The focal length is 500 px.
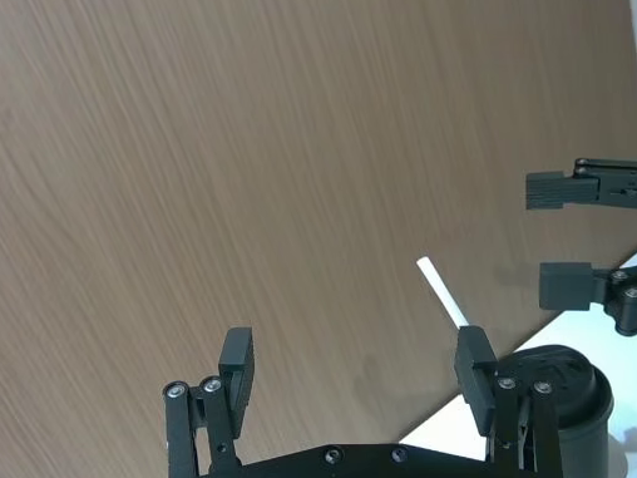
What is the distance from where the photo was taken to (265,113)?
381 millimetres

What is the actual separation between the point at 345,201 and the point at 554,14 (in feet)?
1.10

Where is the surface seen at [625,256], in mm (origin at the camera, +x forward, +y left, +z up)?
(653, -419, -24)

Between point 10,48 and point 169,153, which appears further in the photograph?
point 169,153

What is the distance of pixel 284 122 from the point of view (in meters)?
0.39

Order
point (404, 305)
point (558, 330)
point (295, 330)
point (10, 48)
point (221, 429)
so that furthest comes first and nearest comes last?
point (558, 330) > point (404, 305) > point (295, 330) > point (10, 48) > point (221, 429)

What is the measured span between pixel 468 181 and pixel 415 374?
20.2 centimetres

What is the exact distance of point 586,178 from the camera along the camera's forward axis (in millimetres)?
240

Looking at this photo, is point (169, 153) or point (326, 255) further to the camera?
point (326, 255)

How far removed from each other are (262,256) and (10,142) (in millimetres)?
183

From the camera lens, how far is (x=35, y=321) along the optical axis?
0.32 m

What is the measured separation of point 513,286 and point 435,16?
29.8 cm

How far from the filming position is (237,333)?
17.7cm

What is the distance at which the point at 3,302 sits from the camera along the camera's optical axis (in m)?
0.31

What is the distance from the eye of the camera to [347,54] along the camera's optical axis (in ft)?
1.35

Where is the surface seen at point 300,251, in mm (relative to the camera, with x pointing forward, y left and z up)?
(410, 15, -10)

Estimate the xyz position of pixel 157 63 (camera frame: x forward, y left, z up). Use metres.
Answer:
(0.339, 0.109, 0.120)

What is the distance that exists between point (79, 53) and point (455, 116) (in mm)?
327

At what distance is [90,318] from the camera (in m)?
0.34

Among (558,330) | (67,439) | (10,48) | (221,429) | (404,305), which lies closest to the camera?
(221,429)

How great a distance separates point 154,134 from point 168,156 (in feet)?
0.06

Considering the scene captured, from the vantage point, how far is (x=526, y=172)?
53.6cm

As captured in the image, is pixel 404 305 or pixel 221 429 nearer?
pixel 221 429
